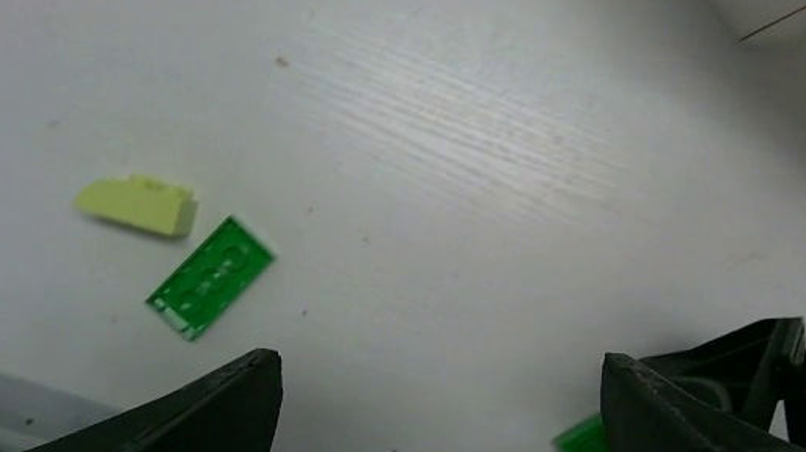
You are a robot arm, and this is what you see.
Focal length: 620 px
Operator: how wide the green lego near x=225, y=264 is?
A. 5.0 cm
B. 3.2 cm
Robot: B. 3.2 cm
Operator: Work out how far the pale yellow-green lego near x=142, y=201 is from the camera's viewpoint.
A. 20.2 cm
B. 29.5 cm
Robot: B. 29.5 cm
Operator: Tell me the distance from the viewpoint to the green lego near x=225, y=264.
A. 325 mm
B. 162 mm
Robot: A. 325 mm
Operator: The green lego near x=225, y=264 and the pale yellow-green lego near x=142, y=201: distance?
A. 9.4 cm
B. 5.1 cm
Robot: B. 5.1 cm
